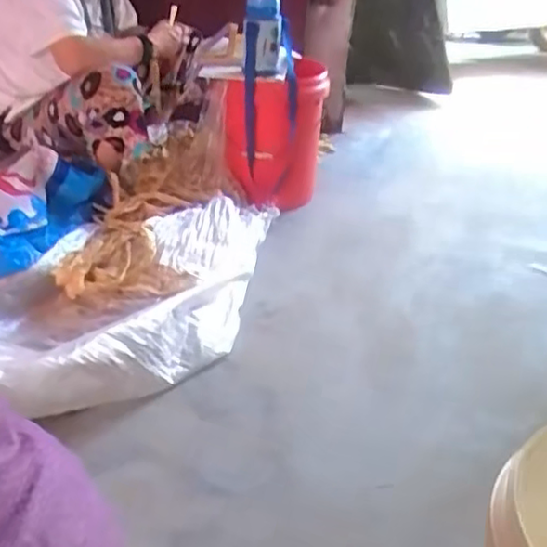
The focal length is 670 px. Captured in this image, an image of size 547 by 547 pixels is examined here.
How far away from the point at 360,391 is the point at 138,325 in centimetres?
37.8

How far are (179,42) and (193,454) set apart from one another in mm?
1012

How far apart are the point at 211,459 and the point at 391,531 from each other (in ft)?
0.867

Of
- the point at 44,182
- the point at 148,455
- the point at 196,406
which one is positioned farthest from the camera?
the point at 44,182

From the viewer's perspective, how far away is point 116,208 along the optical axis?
1498mm

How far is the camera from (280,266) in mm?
1390

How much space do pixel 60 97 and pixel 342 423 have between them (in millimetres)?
960

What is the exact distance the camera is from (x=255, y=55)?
5.062 ft

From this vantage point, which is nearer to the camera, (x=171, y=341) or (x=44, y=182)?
(x=171, y=341)

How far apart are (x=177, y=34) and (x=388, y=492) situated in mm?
1122

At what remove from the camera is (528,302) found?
4.515 feet

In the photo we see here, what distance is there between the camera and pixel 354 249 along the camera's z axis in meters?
1.530

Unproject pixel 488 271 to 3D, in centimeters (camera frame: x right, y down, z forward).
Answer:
(46.8, -0.4, 147.5)

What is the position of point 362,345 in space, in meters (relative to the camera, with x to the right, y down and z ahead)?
(0.160, 0.129, 1.211)

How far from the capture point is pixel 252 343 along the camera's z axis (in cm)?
118.7

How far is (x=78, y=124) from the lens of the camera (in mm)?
1475

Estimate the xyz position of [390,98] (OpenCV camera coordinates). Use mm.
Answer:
(460, -688, 2639)

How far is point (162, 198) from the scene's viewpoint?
1482 mm

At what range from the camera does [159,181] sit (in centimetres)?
164.5

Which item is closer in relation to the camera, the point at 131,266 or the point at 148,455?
the point at 148,455

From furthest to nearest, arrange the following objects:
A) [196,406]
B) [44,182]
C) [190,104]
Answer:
[190,104] > [44,182] > [196,406]

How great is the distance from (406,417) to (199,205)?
644 mm

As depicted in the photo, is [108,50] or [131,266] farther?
[108,50]
